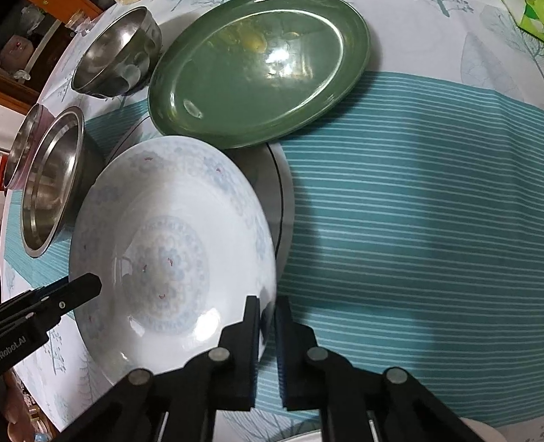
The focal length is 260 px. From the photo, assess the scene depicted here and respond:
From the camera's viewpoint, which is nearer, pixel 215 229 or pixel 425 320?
pixel 425 320

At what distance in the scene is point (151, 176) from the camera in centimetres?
16.6

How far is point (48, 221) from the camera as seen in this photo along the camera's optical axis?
0.21 meters

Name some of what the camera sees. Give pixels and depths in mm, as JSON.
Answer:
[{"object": "table", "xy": [454, 207], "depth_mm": 119}, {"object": "green plate", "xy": [260, 67], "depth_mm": 172}]

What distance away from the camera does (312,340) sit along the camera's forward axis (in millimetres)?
88

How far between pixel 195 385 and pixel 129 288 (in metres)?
0.14

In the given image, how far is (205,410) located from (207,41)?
0.831ft

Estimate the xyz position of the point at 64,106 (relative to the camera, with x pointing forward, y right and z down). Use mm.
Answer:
(292, -339, -195)

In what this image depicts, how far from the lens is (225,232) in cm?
14.9

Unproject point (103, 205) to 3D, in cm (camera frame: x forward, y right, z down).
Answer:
(16.8, -12.9, -1.4)

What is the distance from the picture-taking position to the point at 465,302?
4.26 inches

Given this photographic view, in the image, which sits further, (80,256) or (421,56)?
(80,256)

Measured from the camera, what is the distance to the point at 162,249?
16.5 cm

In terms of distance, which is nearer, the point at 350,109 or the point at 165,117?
the point at 350,109

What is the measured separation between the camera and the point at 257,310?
0.346ft

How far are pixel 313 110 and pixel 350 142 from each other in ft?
0.10

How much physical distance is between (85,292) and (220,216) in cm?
11.8

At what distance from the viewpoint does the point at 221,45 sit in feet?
0.60
